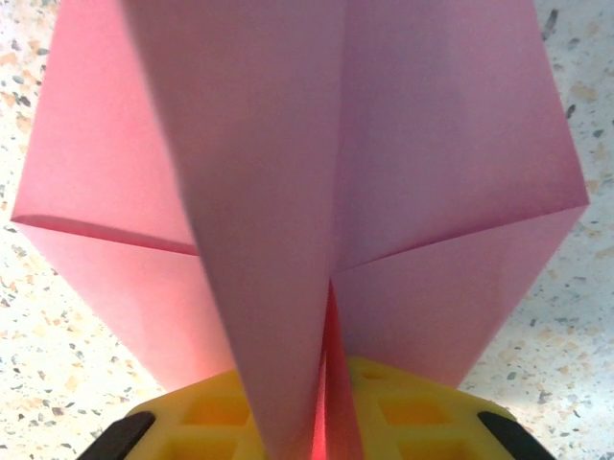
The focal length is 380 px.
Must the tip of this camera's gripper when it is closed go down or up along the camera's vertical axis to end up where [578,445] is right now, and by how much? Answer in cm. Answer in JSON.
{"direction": "down", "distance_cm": 1.8}

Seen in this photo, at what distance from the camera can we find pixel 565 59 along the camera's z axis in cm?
7.0

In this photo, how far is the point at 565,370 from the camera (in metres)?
0.088

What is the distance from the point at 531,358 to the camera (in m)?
0.088

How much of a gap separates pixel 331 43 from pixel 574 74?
0.153ft

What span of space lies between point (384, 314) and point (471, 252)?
2.2 centimetres

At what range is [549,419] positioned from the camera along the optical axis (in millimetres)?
92

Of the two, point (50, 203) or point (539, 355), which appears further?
point (539, 355)

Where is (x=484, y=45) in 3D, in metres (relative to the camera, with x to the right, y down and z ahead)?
(0.032, -0.034, 0.068)

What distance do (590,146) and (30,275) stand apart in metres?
0.130

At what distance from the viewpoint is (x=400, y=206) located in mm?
74

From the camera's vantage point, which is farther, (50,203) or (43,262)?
(43,262)

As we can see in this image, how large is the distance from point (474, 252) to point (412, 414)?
0.112 feet

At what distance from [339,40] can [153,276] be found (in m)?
0.057

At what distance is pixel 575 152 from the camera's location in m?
0.074

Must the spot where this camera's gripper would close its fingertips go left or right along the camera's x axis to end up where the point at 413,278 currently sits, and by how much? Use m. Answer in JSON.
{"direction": "right", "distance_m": 0.020}

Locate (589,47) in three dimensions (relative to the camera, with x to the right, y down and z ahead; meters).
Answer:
(0.052, -0.035, 0.069)

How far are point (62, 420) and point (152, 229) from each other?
75mm

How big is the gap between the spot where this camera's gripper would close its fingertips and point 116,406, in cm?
5.7

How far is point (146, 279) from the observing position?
7.5 centimetres

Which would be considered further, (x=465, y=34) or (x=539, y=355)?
(x=539, y=355)

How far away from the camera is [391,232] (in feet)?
0.246

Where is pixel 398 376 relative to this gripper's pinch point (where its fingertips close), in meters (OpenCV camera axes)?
(0.017, -0.006, -0.017)

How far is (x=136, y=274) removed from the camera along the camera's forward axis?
2.91 inches

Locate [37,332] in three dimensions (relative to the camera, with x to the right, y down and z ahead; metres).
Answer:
(-0.071, 0.026, 0.098)
